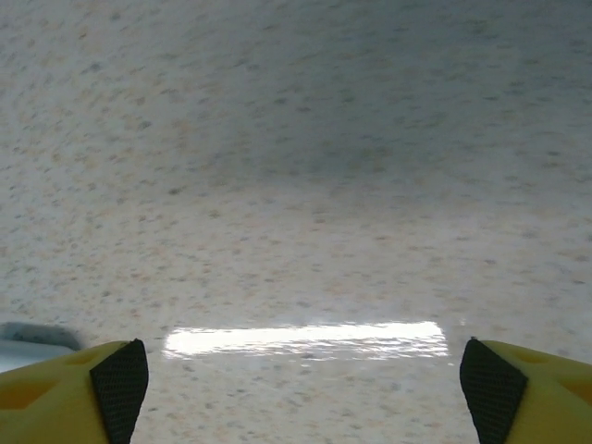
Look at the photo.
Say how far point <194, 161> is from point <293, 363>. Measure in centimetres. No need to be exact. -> 12 cm.
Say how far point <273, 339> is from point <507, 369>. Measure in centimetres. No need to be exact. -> 13 cm.
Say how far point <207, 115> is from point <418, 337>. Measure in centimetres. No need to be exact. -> 15 cm.
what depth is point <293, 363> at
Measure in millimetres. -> 191 mm.
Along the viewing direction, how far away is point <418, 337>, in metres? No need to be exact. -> 0.18 m.
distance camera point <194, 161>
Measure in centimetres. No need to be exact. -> 18 cm.
